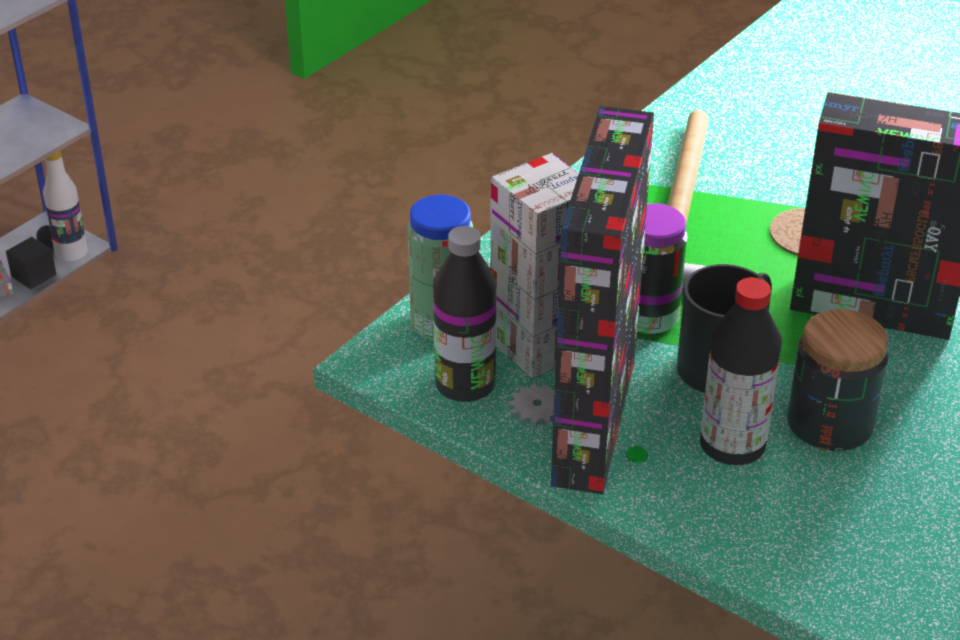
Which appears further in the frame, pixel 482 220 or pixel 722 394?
pixel 482 220

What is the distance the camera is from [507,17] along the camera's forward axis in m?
3.860

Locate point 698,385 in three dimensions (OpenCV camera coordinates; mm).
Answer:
(216, 65, 1663)

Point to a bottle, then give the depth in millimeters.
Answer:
[741,378], 1518 millimeters

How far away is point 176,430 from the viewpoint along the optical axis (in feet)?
9.165

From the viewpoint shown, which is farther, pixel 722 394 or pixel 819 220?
pixel 819 220

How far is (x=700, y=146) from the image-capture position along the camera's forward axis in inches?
77.46

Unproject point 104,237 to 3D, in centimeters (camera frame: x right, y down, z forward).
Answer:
(-71.6, -15.7, 320.6)

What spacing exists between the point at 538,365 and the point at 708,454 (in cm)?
19.5

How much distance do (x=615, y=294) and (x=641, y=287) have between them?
291 mm

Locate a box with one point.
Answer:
(883, 215)

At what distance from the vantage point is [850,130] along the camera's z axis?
5.289 ft

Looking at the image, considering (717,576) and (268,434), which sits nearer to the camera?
(717,576)

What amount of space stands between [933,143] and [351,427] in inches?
55.53

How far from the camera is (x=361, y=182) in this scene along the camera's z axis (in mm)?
3349

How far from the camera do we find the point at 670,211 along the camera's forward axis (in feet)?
5.524

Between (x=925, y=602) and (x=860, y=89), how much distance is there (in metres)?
0.843

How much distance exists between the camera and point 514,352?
1.689 metres

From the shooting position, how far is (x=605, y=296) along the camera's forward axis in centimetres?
140.9
